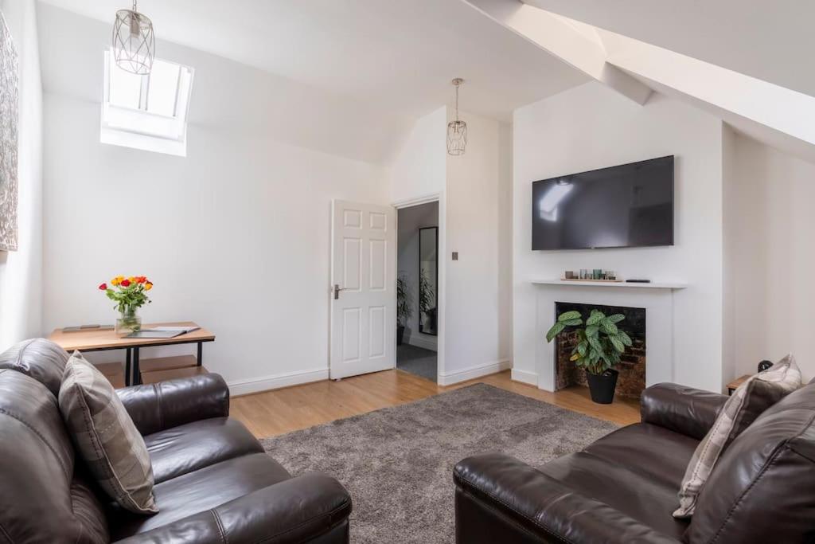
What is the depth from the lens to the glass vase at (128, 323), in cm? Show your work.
Edge pixels: (127, 309), (127, 336)
Real span across the line of sight ≈ 18.7 cm
Span in the image = 336 - 309 = 27 px
Focal length ≈ 410 px
Depth = focal length * real span / span in the image = 410 * 18.7 / 27 = 284.0 cm
